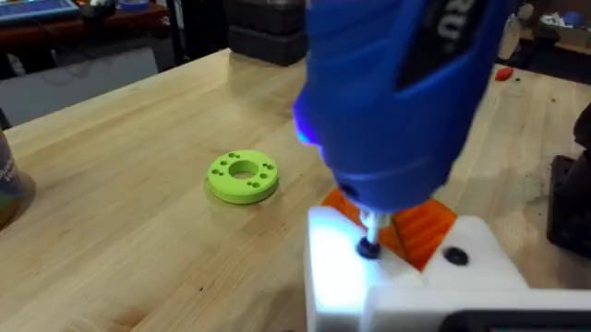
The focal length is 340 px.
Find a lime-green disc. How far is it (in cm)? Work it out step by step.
Position in the image: (243, 175)
Edges: (207, 177), (278, 177)
Size in the image = 278 − 207 = 71 px
True size ≈ 8.7 cm
Depth = focal length × true size ÷ size in the image = 340 × 8.7 ÷ 71 = 41.7 cm
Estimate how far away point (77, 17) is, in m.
1.251
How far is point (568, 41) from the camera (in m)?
1.201
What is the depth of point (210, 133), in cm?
52.1
